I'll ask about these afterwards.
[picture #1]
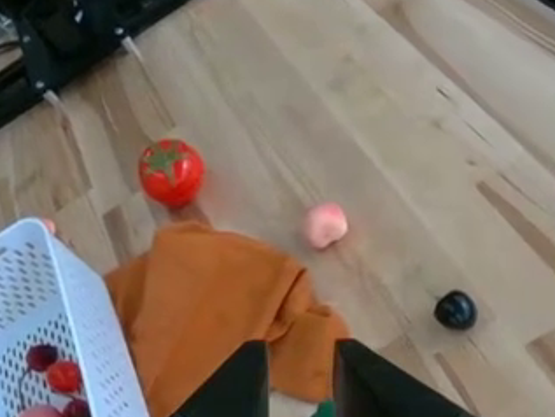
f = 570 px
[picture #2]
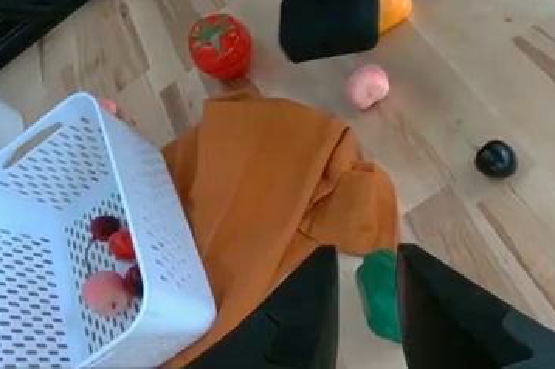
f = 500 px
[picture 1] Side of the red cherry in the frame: left.
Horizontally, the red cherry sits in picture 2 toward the left.
